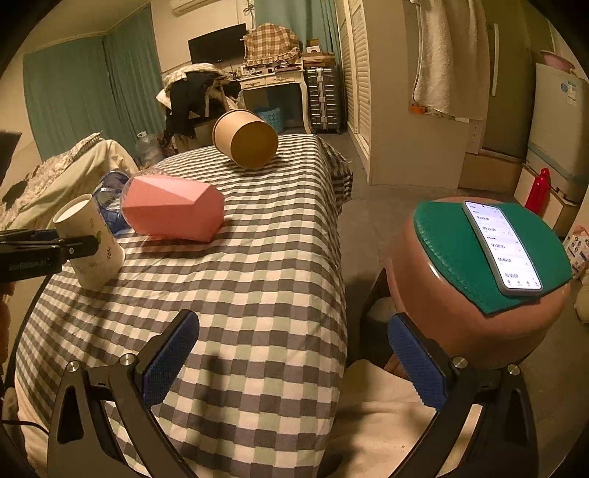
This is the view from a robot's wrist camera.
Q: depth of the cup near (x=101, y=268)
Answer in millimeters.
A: around 167 mm
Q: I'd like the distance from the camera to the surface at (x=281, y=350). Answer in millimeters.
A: around 115 mm
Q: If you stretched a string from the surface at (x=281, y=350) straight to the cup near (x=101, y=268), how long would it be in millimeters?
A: around 199 mm
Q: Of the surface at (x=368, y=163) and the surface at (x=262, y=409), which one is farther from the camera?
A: the surface at (x=368, y=163)
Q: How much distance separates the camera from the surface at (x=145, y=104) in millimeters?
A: around 2305 mm
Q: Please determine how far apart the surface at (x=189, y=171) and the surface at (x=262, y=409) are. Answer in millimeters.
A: around 388 mm
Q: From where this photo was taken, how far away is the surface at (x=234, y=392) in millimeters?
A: around 98 mm
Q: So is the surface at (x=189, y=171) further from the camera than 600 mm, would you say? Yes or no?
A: no
